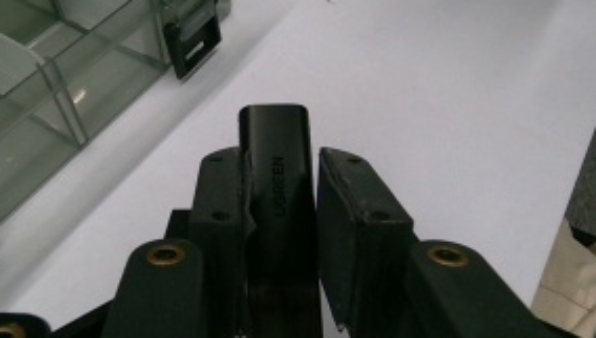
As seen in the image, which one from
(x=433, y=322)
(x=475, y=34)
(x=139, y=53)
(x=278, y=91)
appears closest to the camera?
(x=433, y=322)

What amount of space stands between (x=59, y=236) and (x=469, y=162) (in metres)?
0.14

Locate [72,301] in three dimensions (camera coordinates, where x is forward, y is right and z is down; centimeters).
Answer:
(13.0, -6.8, 4.0)

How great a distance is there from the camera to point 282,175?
102 mm

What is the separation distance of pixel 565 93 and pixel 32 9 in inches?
8.79

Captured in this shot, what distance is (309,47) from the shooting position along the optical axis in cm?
20.3

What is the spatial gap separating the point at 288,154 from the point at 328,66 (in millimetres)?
102

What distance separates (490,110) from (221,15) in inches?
4.75

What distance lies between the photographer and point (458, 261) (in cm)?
7.4

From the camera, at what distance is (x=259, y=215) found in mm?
97

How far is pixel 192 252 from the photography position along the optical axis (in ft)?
0.23

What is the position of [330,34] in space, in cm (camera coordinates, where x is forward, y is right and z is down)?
(20.9, 1.4, -6.0)

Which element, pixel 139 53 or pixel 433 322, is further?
pixel 139 53

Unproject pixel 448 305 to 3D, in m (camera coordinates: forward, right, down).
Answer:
(0.063, 0.020, 0.018)

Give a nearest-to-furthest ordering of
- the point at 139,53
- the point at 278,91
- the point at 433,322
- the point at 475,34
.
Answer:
the point at 433,322, the point at 139,53, the point at 278,91, the point at 475,34

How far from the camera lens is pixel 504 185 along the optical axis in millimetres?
166

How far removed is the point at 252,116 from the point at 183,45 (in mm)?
86

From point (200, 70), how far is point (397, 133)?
3.32 inches

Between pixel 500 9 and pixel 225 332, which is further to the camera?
pixel 500 9

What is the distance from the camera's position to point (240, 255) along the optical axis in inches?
2.99

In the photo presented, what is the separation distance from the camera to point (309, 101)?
7.25 inches

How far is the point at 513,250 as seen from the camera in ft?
0.50

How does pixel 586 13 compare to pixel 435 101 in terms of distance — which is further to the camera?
pixel 586 13
